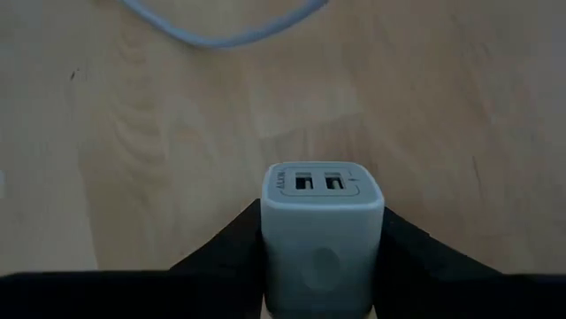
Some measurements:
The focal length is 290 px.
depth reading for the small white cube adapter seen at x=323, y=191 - 0.08 meters
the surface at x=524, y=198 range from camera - 0.10 meters
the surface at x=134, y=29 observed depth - 0.14 meters
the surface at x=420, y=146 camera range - 0.11 meters
